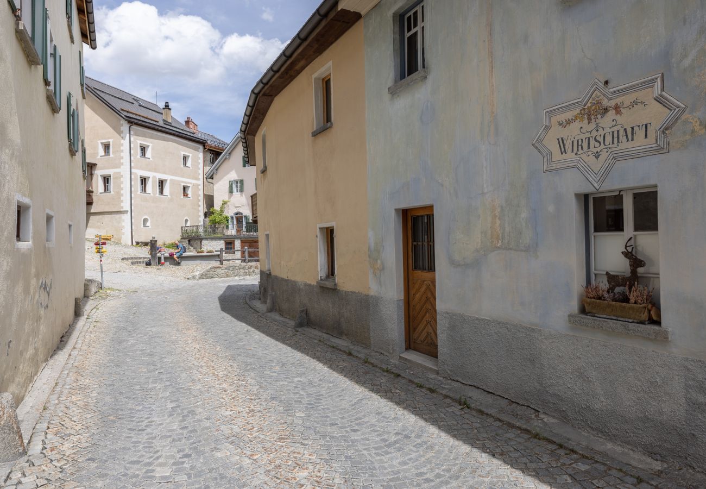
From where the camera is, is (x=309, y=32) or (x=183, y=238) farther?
(x=183, y=238)

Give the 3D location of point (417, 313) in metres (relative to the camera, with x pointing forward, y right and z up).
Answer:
(7.09, 1.01, -1.07)

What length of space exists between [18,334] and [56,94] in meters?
5.02

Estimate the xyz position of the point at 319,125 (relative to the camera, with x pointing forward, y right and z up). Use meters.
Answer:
(9.88, -0.73, 2.56)

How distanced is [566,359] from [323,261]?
606cm

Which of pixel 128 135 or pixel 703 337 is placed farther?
pixel 128 135

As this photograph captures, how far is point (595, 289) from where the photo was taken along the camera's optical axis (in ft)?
14.0

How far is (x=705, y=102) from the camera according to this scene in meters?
3.38

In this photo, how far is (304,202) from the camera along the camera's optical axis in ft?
34.7

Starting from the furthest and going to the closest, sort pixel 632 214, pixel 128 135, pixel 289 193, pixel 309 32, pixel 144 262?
pixel 128 135, pixel 144 262, pixel 289 193, pixel 309 32, pixel 632 214

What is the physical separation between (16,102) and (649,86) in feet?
20.8

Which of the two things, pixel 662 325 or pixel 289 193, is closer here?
pixel 662 325

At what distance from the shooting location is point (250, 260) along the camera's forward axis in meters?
32.3

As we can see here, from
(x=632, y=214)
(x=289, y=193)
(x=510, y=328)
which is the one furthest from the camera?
(x=289, y=193)

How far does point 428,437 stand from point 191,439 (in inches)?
90.8

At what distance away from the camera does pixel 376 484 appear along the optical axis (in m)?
3.59

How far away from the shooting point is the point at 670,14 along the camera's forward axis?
3.57 meters

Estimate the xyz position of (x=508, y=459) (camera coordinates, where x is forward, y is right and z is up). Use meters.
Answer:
(3.92, 1.33, -1.84)

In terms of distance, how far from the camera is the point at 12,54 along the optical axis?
4984 mm

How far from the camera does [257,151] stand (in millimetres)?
15938

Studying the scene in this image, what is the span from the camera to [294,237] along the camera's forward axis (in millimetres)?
11289

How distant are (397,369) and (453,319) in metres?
1.31

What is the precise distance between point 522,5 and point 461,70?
3.39 feet
